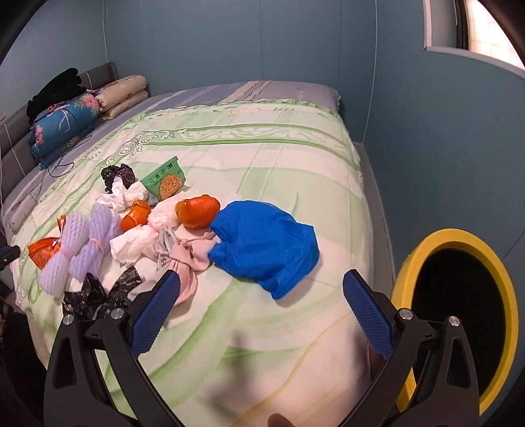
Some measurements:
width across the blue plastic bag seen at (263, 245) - 8 cm
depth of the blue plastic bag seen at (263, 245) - 19 cm
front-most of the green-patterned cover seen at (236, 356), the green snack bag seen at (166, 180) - the green-patterned cover
